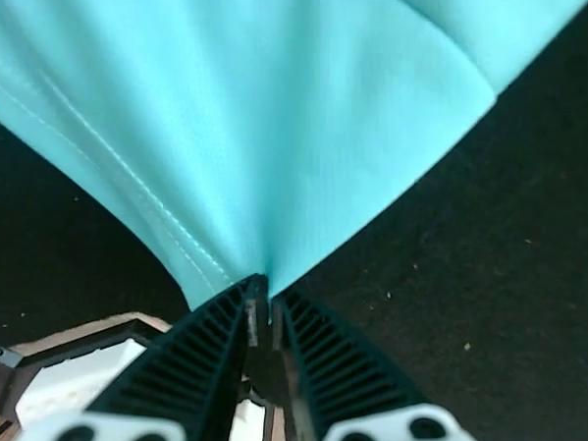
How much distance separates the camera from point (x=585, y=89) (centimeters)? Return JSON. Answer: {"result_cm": 13.1}
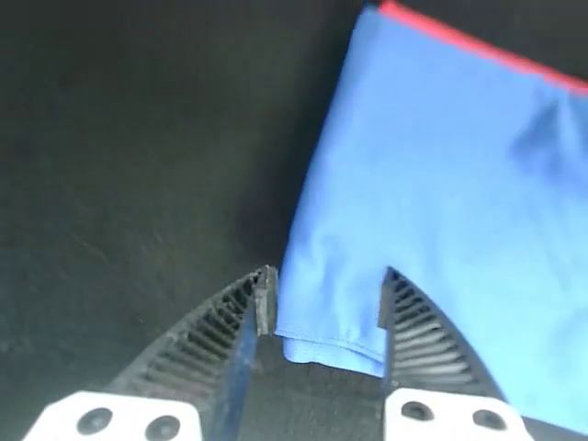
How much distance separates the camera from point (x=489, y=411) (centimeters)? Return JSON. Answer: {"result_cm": 7.7}
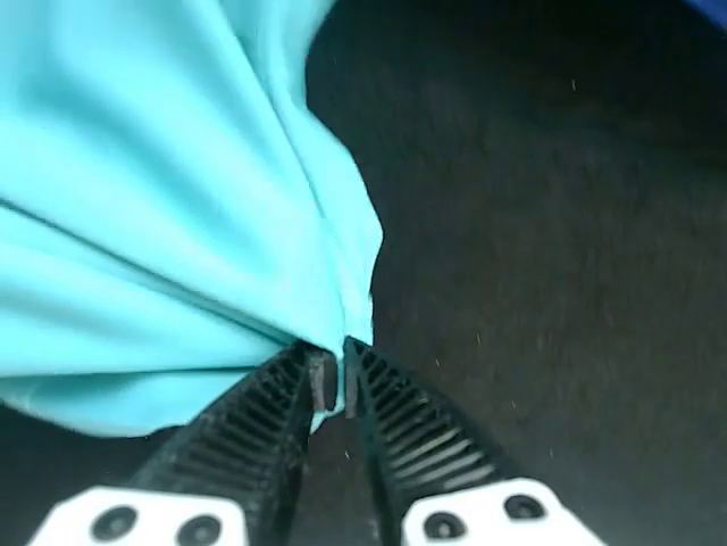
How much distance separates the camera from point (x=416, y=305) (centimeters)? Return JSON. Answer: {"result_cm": 18.8}
